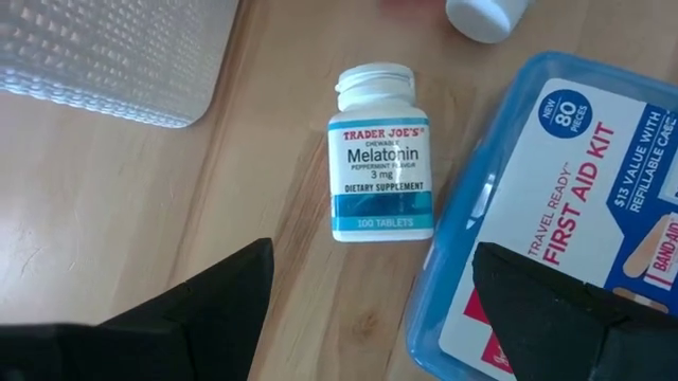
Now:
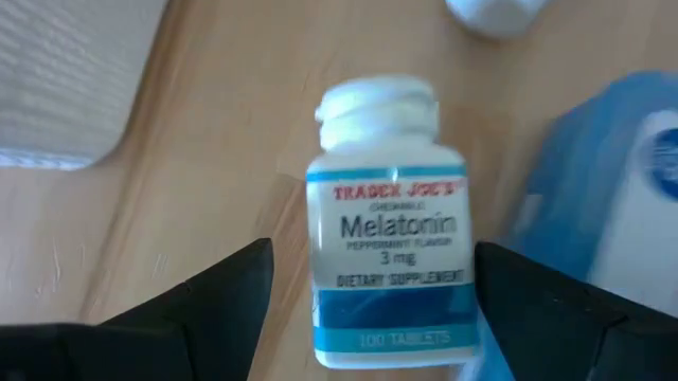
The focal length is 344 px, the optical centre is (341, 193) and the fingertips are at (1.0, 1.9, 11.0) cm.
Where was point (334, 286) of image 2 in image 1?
[343, 191]
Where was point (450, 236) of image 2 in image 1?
[415, 161]
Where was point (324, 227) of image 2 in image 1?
[338, 156]
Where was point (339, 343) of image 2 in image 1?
[346, 225]
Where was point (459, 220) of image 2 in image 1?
[420, 152]
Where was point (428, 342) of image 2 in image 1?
[399, 225]
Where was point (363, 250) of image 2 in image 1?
[361, 170]
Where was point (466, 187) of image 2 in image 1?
[427, 132]
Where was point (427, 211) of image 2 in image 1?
[401, 146]
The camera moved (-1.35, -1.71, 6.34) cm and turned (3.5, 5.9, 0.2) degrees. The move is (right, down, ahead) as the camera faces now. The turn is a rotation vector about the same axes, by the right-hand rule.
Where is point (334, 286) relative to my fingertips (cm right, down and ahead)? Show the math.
Same point in image 1: (343, 191)
Lens distortion: small
With the camera's turn undone = (343, 191) rotated by (-3.5, -5.9, -0.2) degrees = (307, 212)
Shift in y = 212 - 286 = -74 px
Pixels from centre = 212 - 193 = 19 px
Depth = (focal length * move down - pixels from centre * move ahead) / shift = (344 * (-1.71) - 19 * 6.34) / (-74) = (-588.24 - 120.46) / (-74) = -708.7 / (-74) = 9.6 cm
Right of the camera = (x - centre x) * depth / focal length = (334 - 341) * 9.6 / 344 = -0.2 cm
Down from the camera = (y - centre y) * depth / focal length = (286 - 193) * 9.6 / 344 = 2.6 cm
From the fingertips = (right, down, depth) - fingertips = (-0.2, 2.6, 9.6) - (1.0, 1.9, 11.0) = (-1.2, 0.7, -1.4) cm
Between the fingers? yes
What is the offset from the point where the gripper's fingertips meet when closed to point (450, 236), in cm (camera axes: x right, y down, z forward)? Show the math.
Same point in image 1: (415, 161)
Lens distortion: small
With the camera's turn undone = (415, 161) rotated by (-3.5, -5.9, -0.2) degrees = (378, 182)
Shift in x = 378 - 450 = -72 px
Pixels from centre = 378 - 341 = 37 px
Depth = (focal length * move right - pixels from centre * move ahead) / shift = (344 * (-1.35) - 37 * 6.34) / (-72) = (-464.4 - 234.58) / (-72) = -698.98 / (-72) = 9.7 cm
Right of the camera = (x - centre x) * depth / focal length = (450 - 341) * 9.7 / 344 = 3.1 cm
Down from the camera = (y - centre y) * depth / focal length = (236 - 193) * 9.7 / 344 = 1.2 cm
From the fingertips = (right, down, depth) - fingertips = (3.1, 1.2, 9.7) - (1.0, 1.9, 11.0) = (2.1, -0.7, -1.3) cm
Between the fingers? maybe
